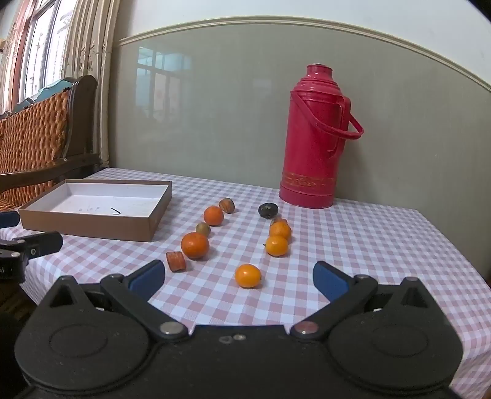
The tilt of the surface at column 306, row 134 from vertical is 3°.
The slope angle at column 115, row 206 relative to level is 2°.
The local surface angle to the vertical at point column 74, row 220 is 2°.
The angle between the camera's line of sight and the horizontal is 20°.
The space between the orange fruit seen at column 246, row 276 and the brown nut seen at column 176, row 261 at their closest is 2.7 inches.
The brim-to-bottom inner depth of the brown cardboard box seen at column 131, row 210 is 1.6 inches.
